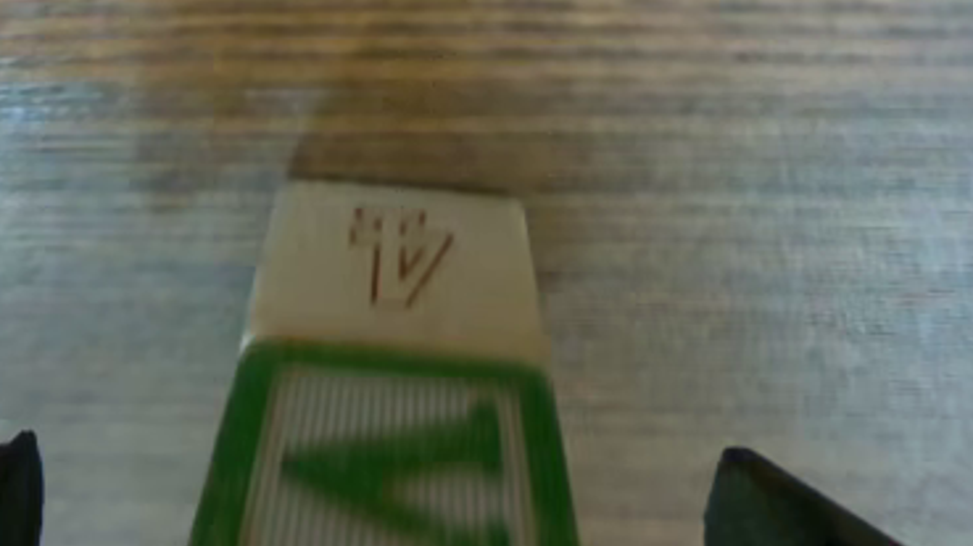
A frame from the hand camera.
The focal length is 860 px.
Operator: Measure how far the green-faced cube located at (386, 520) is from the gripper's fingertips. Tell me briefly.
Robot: roughly 3 cm
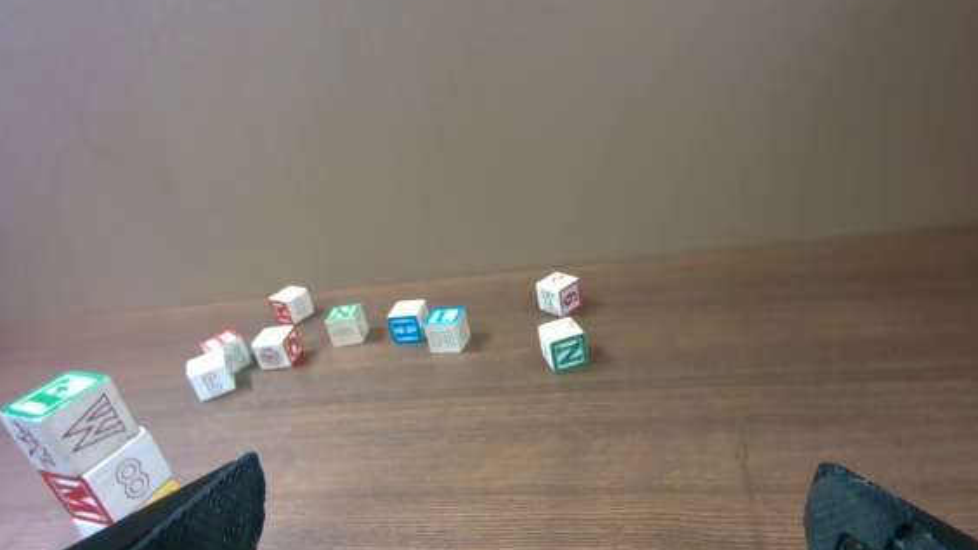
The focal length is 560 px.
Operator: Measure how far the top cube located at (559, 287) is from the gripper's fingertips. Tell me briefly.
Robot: roughly 43 cm
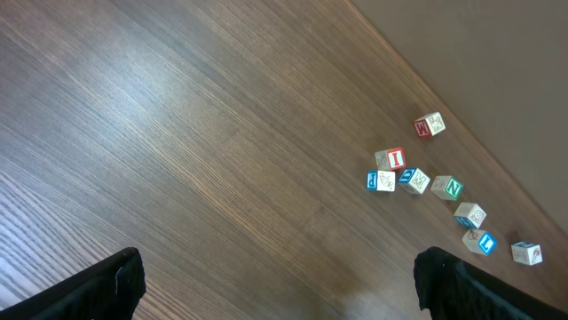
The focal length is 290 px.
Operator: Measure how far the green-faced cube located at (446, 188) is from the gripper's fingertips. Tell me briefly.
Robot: roughly 45 cm
